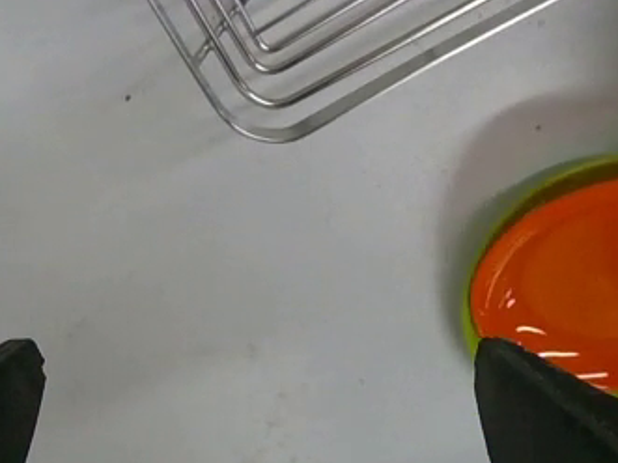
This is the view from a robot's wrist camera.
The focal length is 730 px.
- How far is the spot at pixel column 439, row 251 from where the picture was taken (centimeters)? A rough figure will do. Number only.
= 38
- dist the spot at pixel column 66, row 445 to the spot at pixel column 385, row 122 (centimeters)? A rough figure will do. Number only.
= 25
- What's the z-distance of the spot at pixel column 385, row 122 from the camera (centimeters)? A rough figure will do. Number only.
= 35
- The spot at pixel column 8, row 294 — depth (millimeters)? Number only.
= 369
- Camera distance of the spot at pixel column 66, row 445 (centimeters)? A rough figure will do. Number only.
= 41
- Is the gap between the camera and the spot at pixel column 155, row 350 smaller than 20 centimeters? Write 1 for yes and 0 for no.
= 0
